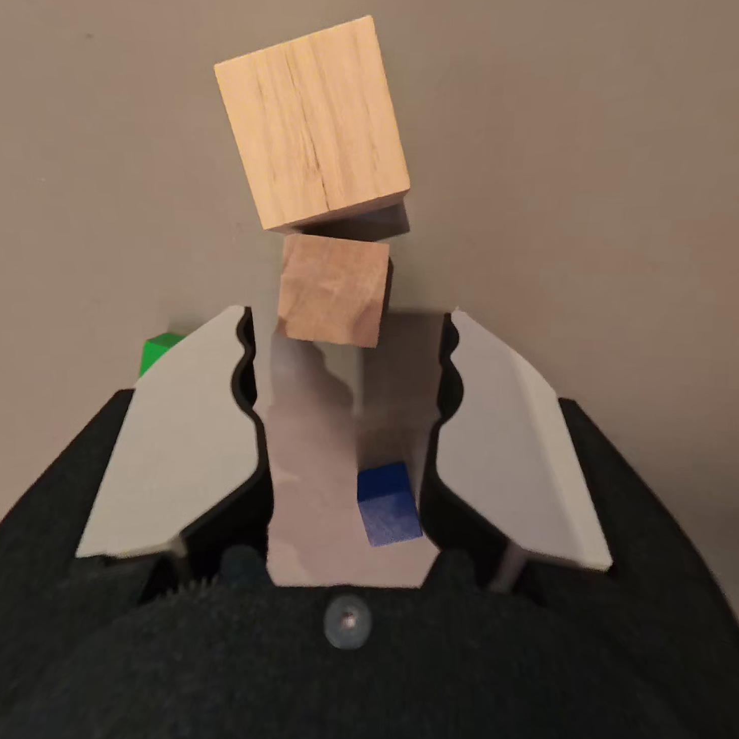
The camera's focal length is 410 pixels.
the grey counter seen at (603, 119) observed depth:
16.7 centimetres
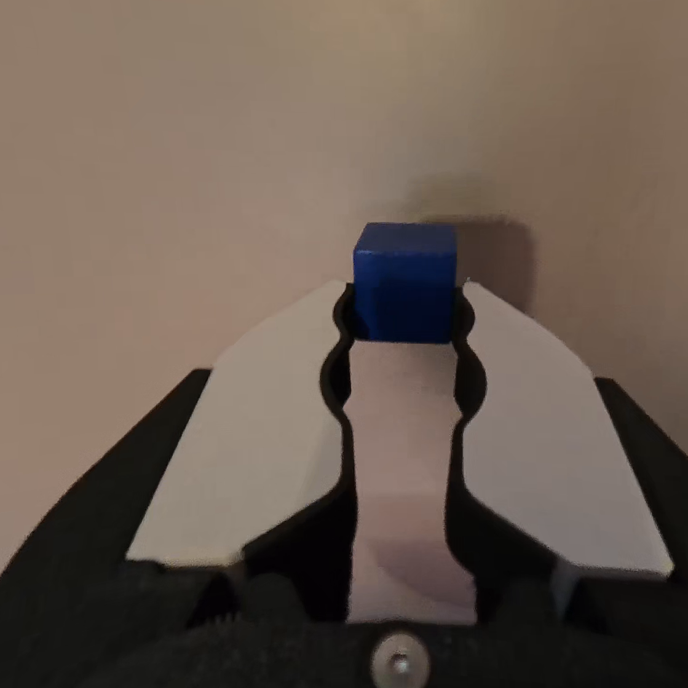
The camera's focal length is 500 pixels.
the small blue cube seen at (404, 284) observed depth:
11.9 centimetres
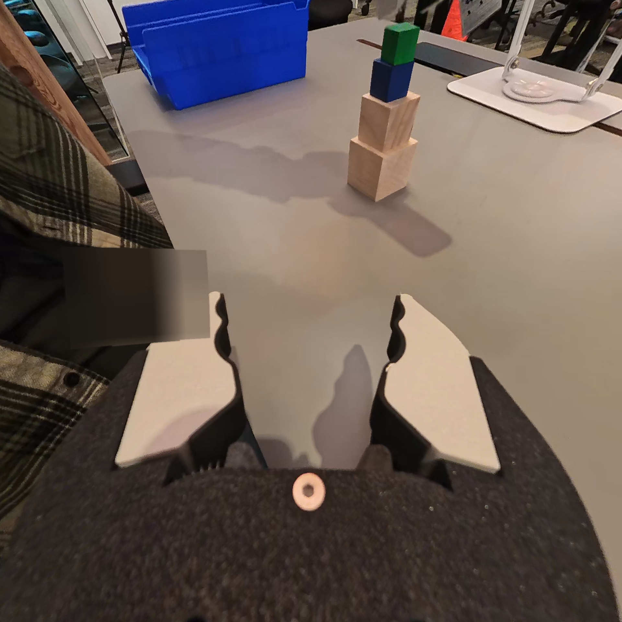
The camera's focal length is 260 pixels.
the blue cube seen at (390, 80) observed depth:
22.5 centimetres
